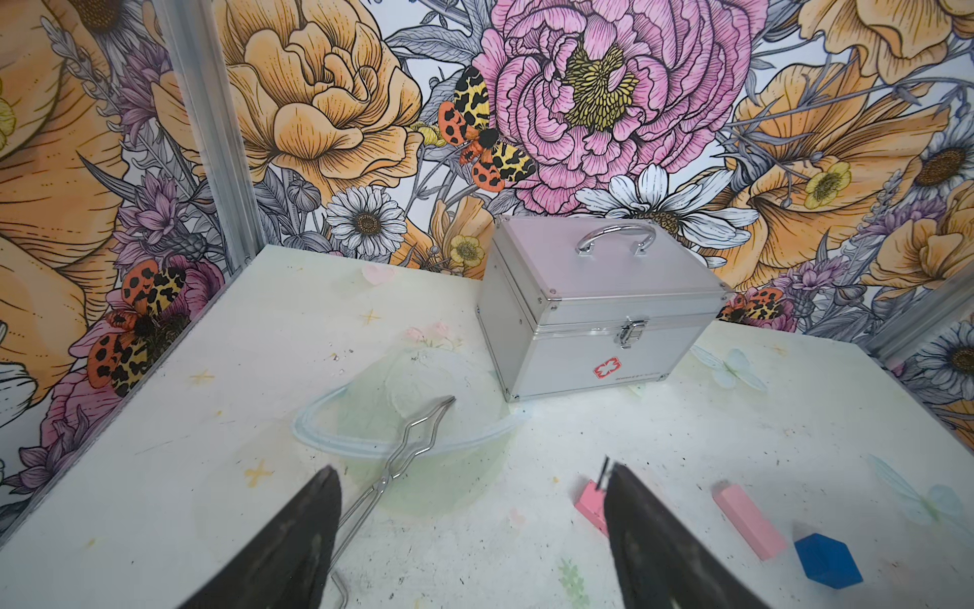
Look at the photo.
### If the gripper moved a little to the right in this view, would it get closer to the handle?
Yes

### Is it true that the handle is anywhere but the right half of the image?
No

### The pink brick at (745, 516) sits toward which compass direction, west or east, if this photo was taken with the camera level and looking south?
West

